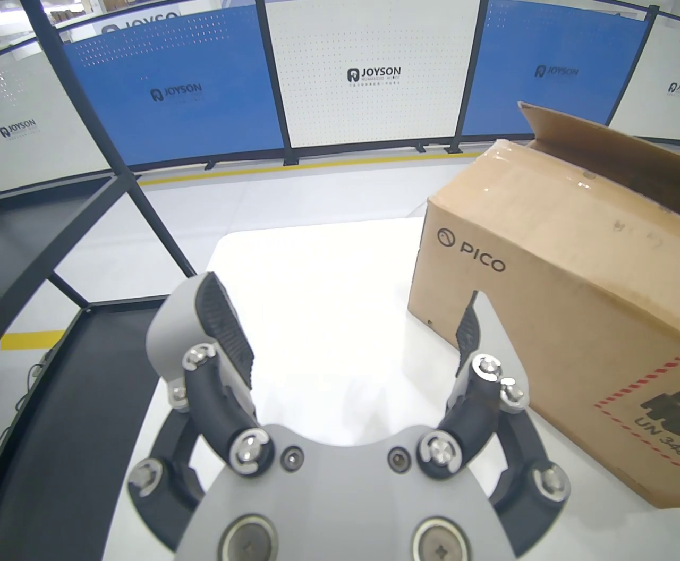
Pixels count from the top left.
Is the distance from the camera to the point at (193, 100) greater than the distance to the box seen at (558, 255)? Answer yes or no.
yes
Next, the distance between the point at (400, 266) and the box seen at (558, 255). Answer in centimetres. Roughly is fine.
approx 24 centimetres
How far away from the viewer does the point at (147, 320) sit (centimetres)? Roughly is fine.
I'd say 66 centimetres.
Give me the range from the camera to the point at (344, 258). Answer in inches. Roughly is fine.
Depth: 16 inches.
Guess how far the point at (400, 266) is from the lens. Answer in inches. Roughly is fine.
It's about 15 inches away.
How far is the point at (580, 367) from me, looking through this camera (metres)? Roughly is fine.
Around 0.18 metres.
